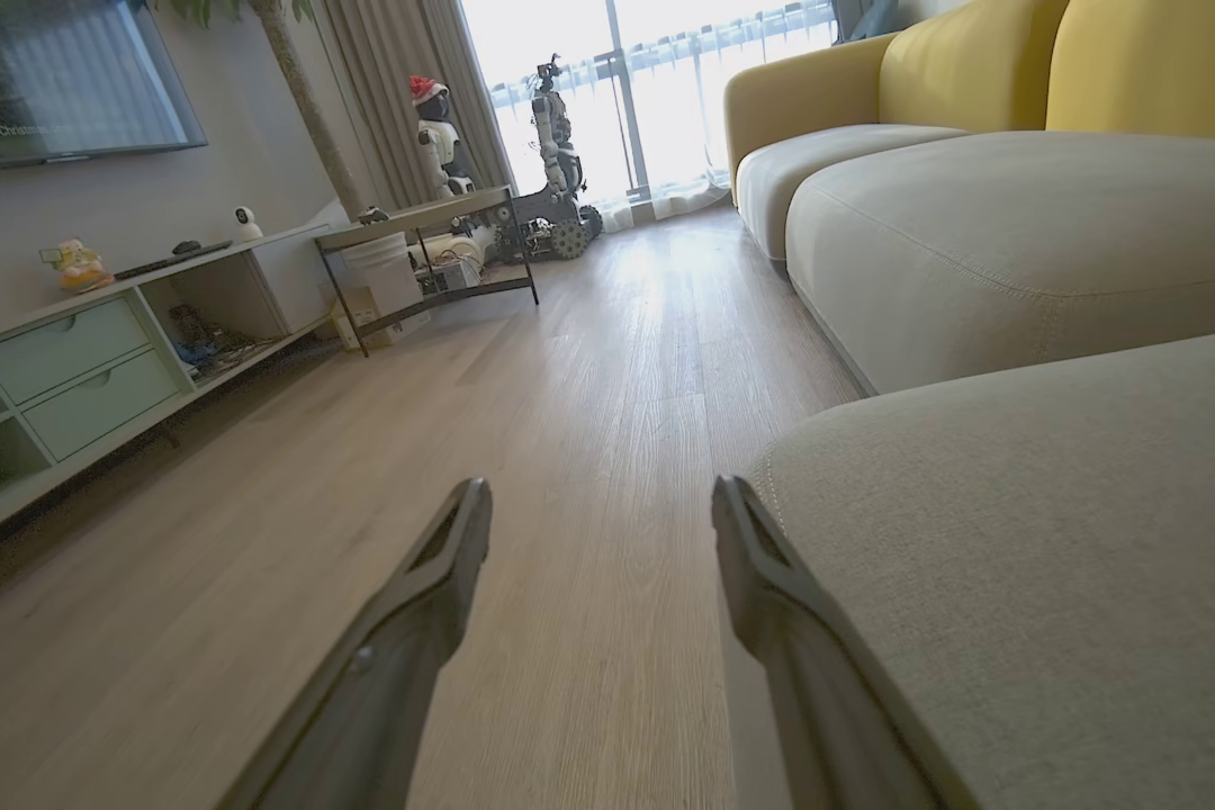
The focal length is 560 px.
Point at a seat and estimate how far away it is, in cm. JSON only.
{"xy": [1059, 540], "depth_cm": 20.6}
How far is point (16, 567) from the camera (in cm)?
123.6
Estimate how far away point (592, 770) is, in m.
0.53
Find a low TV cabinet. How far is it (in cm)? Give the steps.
Location: (80, 360)
Edge pixels: (39, 310), (123, 444)
Apparent size = sqrt((123 - 39)**2 + (444 - 310)**2) = 158 px
True size ~ 36.7 cm
Distance = focal length * true size / apparent size = 560 * 36.7 / 158 = 130.1 cm
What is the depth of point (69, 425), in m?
1.30
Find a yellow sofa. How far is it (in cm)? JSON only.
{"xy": [957, 79], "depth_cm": 153.3}
